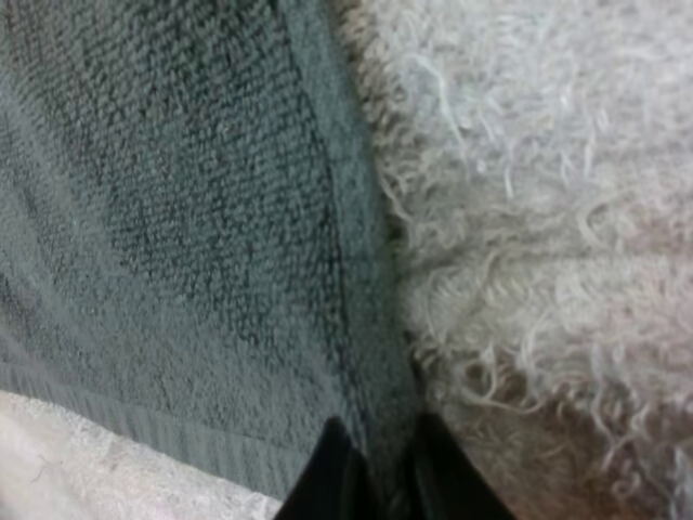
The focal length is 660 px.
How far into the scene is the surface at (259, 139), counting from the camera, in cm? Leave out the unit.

12.2

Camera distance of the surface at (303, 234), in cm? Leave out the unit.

12.2

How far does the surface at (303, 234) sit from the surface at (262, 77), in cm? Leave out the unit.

2.9

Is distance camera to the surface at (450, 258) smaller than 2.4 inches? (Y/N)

N

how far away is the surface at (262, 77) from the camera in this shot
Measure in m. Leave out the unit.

0.115

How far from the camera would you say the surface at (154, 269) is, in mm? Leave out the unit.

169

